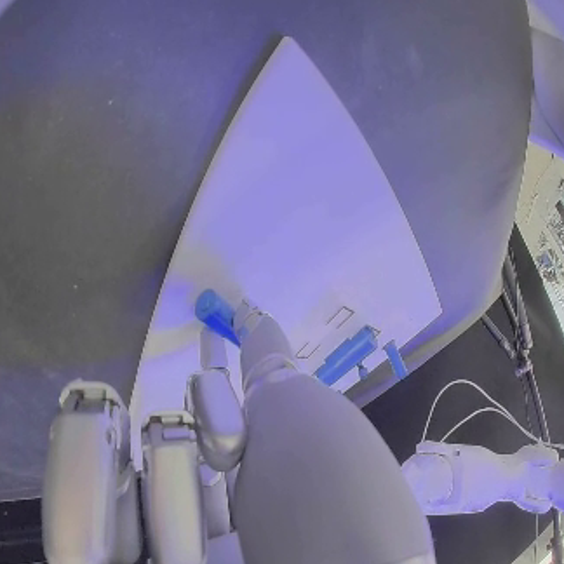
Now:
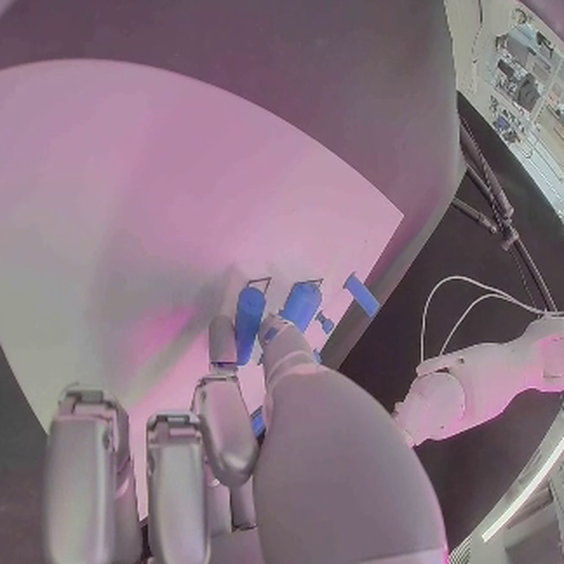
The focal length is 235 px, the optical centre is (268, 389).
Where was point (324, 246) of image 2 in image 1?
[386, 307]
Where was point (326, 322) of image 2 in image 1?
[362, 370]
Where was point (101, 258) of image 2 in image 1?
[283, 232]
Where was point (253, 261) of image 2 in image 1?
[346, 294]
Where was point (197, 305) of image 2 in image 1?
[303, 303]
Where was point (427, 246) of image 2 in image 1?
[451, 345]
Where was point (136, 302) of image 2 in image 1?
[278, 275]
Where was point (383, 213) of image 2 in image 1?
[431, 302]
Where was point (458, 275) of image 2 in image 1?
[471, 382]
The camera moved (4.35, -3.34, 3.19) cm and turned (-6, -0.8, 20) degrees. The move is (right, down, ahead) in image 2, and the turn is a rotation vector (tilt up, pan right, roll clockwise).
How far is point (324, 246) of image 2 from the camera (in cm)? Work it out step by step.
Match in image 1: (386, 307)
Lens distortion: too large to triangulate
Estimated depth ≈ 16.7 cm
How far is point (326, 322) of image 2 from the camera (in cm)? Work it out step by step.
Match in image 1: (362, 370)
Lens distortion: too large to triangulate
Estimated depth ≈ 23.9 cm
